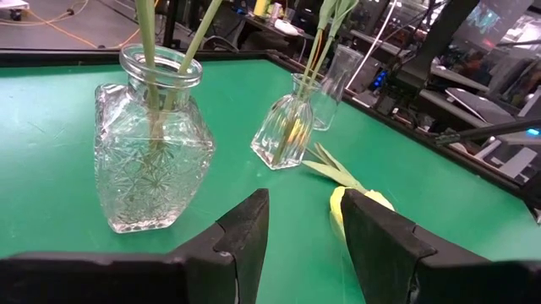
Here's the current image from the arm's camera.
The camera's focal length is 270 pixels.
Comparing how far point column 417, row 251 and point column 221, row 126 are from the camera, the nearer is point column 417, row 251.
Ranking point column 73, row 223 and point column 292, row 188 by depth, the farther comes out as point column 292, row 188.
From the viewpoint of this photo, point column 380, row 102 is 0.697 m away.
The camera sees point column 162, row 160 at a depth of 0.170 m.
